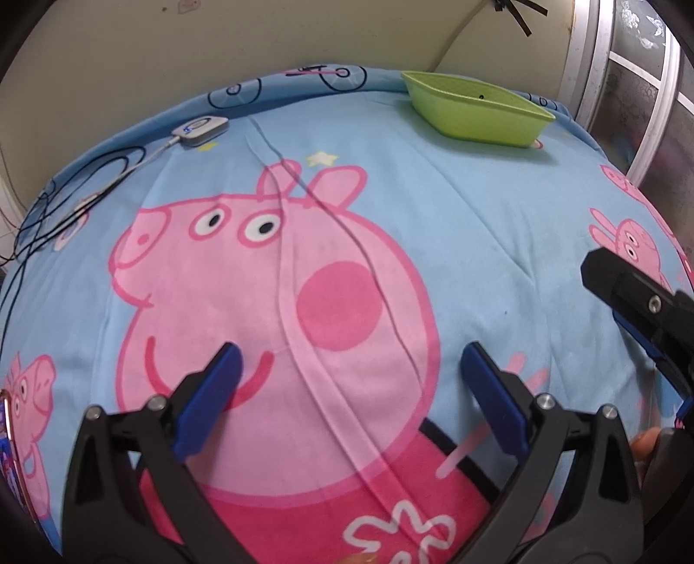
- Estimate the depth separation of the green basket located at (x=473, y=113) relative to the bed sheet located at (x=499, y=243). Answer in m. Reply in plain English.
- The gap is 0.06m.
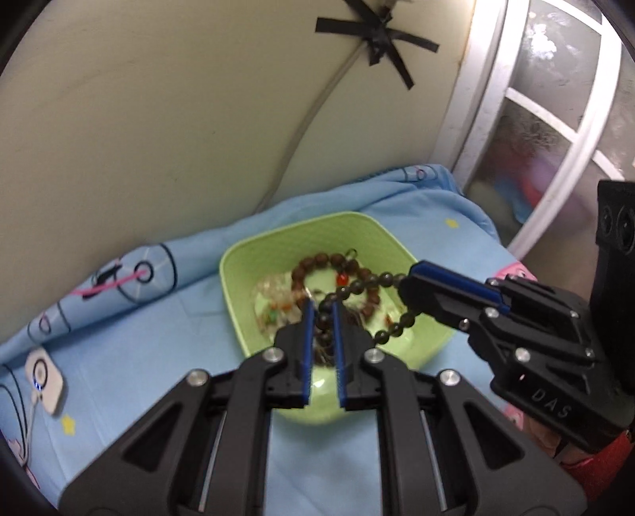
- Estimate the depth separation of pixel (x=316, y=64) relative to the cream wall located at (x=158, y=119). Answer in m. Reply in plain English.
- The gap is 0.05m.
